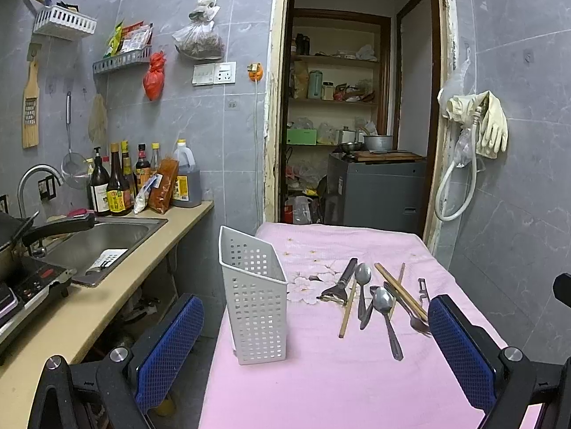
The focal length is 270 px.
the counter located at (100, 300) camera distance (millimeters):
382
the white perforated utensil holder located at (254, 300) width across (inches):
3
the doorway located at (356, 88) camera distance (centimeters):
211
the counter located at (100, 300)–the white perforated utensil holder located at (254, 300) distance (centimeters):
36
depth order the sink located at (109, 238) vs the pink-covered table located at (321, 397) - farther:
sink
